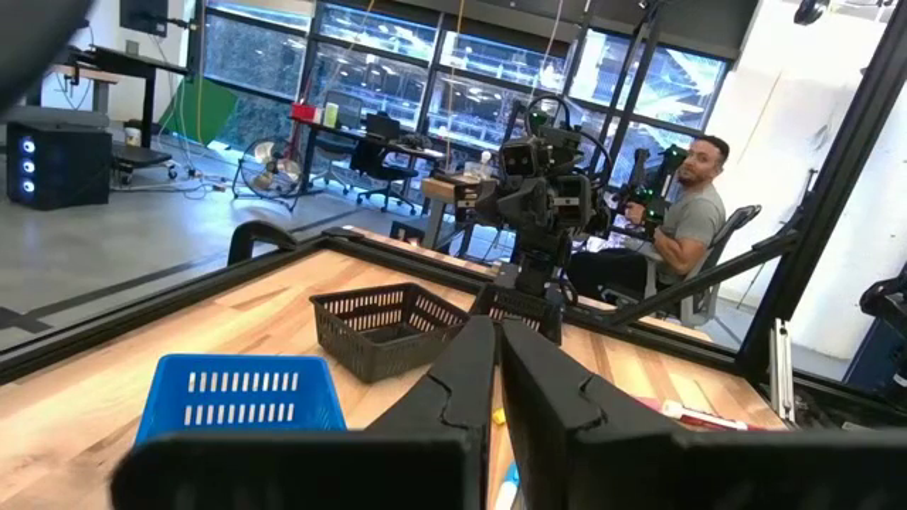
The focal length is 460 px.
How should the jaws travel relative to themselves to get to the blue basket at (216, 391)?
[1] right by 7 inches, up by 6 inches, forward by 7 inches [2] left by 7 inches, up by 6 inches, forward by 7 inches [3] left by 7 inches, down by 6 inches, forward by 7 inches [4] right by 7 inches, down by 6 inches, forward by 7 inches
3

